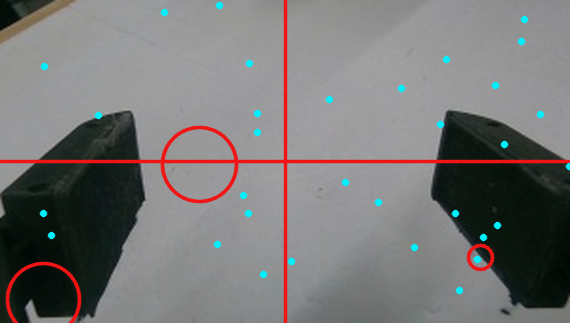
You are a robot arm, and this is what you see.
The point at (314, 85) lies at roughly 7.9 inches from the camera.
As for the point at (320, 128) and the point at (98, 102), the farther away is the point at (98, 102).
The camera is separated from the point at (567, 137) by 5.9 inches.
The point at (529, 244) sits 3.0 inches from the camera.
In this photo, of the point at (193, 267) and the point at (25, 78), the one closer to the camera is the point at (193, 267).
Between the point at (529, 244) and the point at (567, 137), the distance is 3.7 inches.
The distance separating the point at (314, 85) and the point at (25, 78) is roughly 8.3 inches.
